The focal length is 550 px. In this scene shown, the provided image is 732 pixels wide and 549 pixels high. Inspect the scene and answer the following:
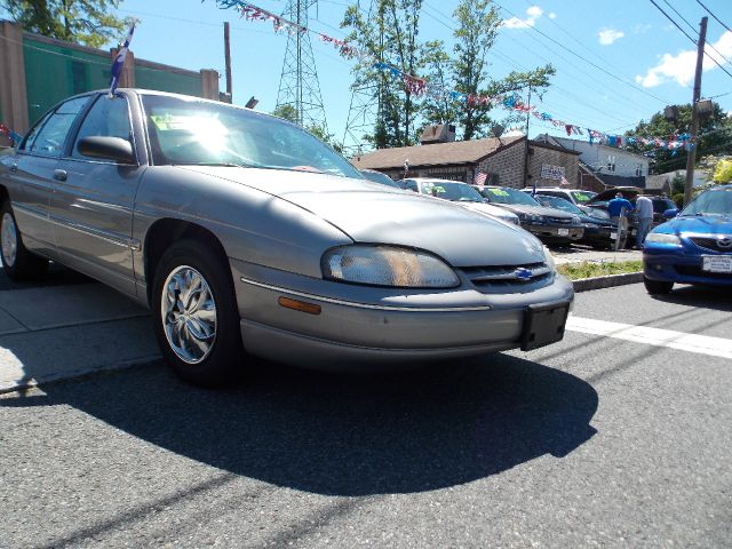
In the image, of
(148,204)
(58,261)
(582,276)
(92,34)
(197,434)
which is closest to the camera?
(197,434)

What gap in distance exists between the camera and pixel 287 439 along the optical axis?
7.33 feet

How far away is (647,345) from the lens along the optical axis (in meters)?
4.04

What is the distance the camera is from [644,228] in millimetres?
13023

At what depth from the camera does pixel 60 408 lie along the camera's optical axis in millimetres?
2445

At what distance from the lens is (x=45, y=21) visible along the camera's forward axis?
1096 inches

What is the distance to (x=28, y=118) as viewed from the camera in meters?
16.1

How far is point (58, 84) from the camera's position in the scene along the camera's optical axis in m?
16.6

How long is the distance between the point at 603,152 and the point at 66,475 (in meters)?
48.4

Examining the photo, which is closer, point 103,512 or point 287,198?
point 103,512

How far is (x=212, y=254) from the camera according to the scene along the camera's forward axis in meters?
2.52

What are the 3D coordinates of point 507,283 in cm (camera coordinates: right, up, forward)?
(65, -4, 250)

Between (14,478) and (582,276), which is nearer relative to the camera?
(14,478)

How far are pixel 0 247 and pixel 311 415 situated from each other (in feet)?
13.4

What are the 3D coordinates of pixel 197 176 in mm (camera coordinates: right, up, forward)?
(-835, 484, 2707)

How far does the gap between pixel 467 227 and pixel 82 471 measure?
1883 millimetres

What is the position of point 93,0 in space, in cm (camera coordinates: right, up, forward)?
(-1565, 1572, 3138)

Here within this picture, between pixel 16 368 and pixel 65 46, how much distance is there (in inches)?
671

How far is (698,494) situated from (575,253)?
10.0 m

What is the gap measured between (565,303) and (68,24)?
35.6 m

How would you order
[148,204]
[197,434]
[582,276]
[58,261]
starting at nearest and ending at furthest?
1. [197,434]
2. [148,204]
3. [58,261]
4. [582,276]

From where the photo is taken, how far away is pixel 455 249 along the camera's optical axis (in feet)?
7.83

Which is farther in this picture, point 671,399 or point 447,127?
point 447,127
